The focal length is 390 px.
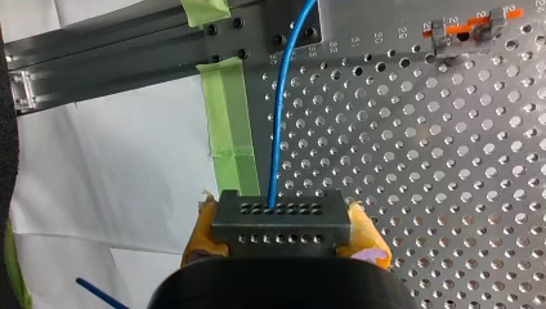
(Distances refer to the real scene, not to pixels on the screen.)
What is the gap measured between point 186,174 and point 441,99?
275 mm

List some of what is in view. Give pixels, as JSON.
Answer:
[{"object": "blue cable", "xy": [277, 129]}]

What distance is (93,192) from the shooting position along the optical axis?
1.691 feet

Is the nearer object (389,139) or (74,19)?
(389,139)

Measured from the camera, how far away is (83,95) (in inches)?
19.28

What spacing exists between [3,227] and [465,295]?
61.9cm

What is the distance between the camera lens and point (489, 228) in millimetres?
332

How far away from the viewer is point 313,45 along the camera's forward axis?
361 mm

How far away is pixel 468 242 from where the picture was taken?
34.4cm

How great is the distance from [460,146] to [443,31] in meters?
0.176

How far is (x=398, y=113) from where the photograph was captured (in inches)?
13.55

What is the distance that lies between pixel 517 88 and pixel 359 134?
12.8cm

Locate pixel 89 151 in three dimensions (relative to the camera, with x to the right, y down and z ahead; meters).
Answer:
(-0.238, -0.018, 0.500)

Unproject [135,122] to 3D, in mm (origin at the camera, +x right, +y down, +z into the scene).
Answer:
(-164, -50, 459)

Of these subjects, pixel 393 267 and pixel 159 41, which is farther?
pixel 159 41

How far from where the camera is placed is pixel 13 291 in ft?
1.982

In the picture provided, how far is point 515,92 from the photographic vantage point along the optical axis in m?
0.310
